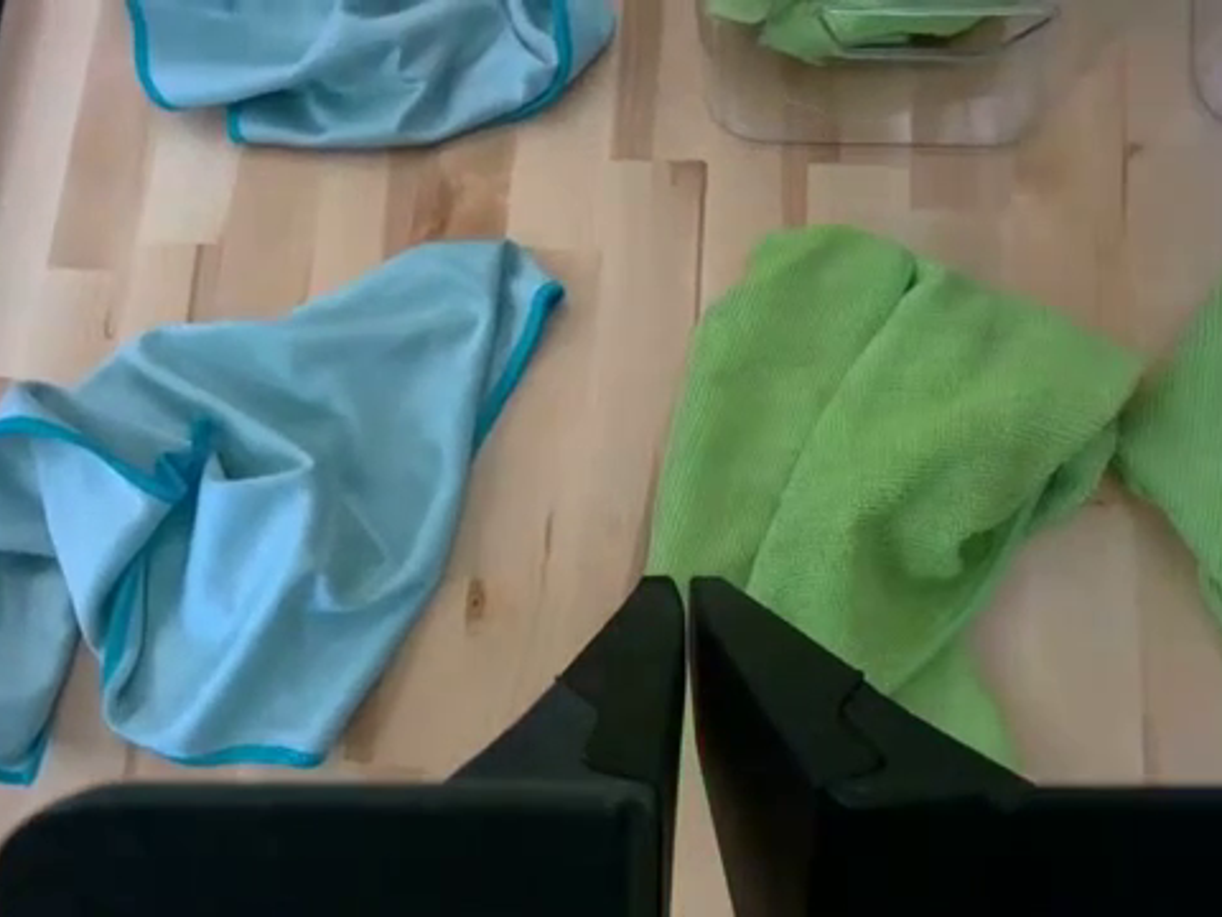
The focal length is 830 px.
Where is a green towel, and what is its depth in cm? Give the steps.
Position in the image: (899, 408)
Edges: (685, 392), (1028, 536)
Apparent size = √((1028 − 685)² + (536 − 392)²) = 372 px
Real size ≈ 13.8 cm
Distance from the camera = focal length × real size ÷ apparent size = 830 × 13.8 ÷ 372 = 30.8 cm
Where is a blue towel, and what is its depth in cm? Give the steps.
Position in the image: (187, 510)
Edges: (176, 326), (313, 762)
Apparent size = √((313 − 176)² + (762 − 326)²) = 457 px
Real size ≈ 18.7 cm
Distance from the camera = focal length × real size ÷ apparent size = 830 × 18.7 ÷ 457 = 34.0 cm
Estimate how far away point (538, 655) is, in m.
0.332
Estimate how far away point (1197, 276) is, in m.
0.336
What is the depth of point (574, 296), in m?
0.359
